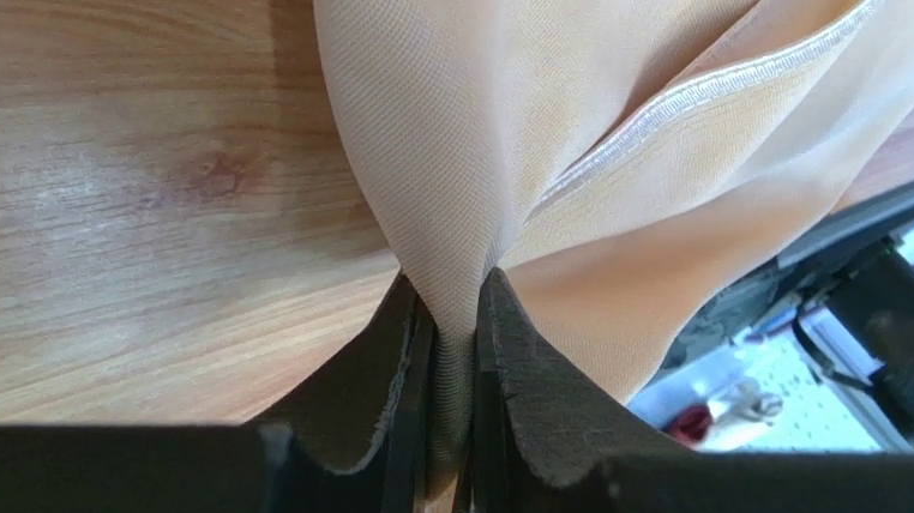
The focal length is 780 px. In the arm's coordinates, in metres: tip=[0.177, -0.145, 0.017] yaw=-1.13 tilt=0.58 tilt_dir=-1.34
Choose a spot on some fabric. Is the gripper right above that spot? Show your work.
Fabric: at (543, 11)
Going straight down, the gripper lands at: (415, 224)
Offset right in the image ≈ 0.020 m
Offset up in the image ≈ 0.055 m
Image right, in the arm's axes = (cos(yaw), sin(yaw)) = (cos(-1.13), sin(-1.13)) = (0.427, -0.904)
Image up, in the arm's axes = (-sin(yaw), cos(yaw)) = (0.904, 0.427)
Move = offset right × image right + offset up × image up = 0.020 × (0.427, -0.904) + 0.055 × (0.904, 0.427) = (0.058, 0.005) m
Goal = tip + move = (0.177, -0.145) + (0.058, 0.005) = (0.235, -0.140) m
Length of the move = √(0.058² + 0.005²) = 0.058 m
Lined up (within 0.02 m)? 0.058 ≥ 0.02, so no
